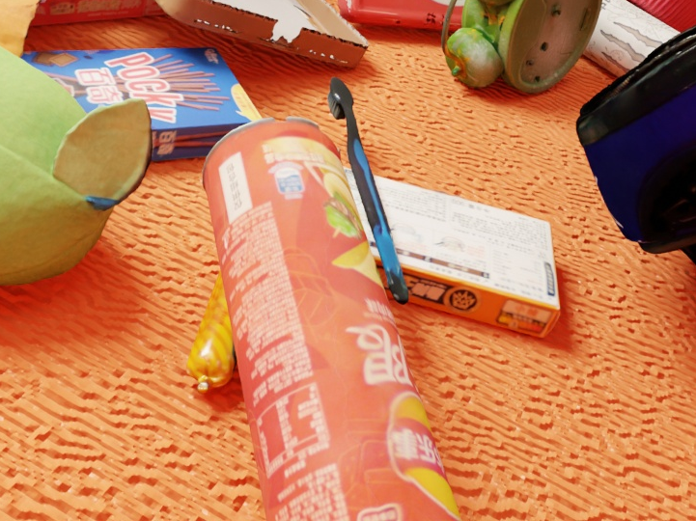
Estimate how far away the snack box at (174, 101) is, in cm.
52.0
